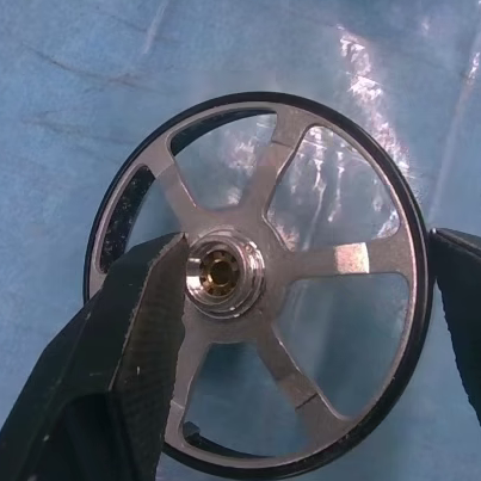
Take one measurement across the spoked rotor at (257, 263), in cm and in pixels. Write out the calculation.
True size ≈ 8.6 cm
Edges: (178, 115), (354, 444)
Size in pixels = sqrt((354 - 178)^2 + (444 - 115)^2) = 373 px
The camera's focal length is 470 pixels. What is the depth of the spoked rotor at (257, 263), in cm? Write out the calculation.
Depth = focal length * true size / size in pixels = 470 * 8.6 / 373 = 10.8 cm
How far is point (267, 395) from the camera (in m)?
0.13
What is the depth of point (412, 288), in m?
0.10
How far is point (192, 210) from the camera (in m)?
0.11
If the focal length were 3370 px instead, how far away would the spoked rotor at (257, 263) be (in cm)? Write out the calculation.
Depth = focal length * true size / size in pixels = 3370 * 8.6 / 373 = 77.7 cm
